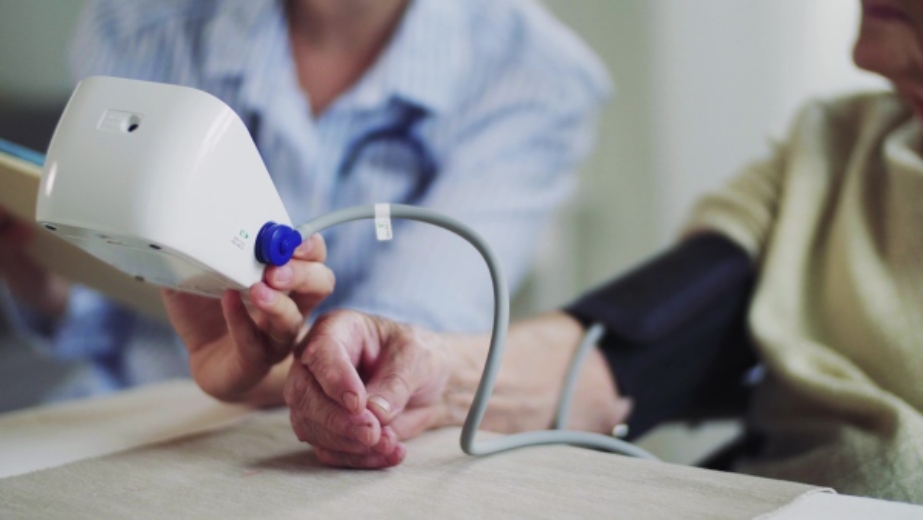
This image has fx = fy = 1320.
does the camera sit more than 100 cm from the spot at pixel (69, 168)
Yes or no?
=> No
The black blood pressure cuff: less than 170 cm from camera? Yes or no?
=> Yes
Is the white blood pressure monitor more remote from the camera than the spot at pixel (680, 88)? Yes or no?
=> No
What distance is the spot at pixel (888, 408) from the camera at? A rough figure will do.
=> Depth: 79 cm.
